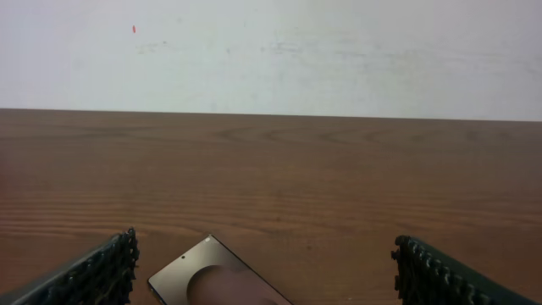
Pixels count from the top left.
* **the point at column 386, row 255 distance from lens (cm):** 30.4
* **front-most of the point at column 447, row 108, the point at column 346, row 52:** point at column 346, row 52
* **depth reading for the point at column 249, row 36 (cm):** 53.6
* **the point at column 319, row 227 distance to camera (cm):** 33.4
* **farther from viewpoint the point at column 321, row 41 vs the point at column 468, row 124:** point at column 468, row 124
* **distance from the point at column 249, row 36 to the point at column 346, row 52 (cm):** 20.3
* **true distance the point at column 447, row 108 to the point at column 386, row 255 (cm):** 51.9
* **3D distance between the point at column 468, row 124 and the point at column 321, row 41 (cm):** 41.8
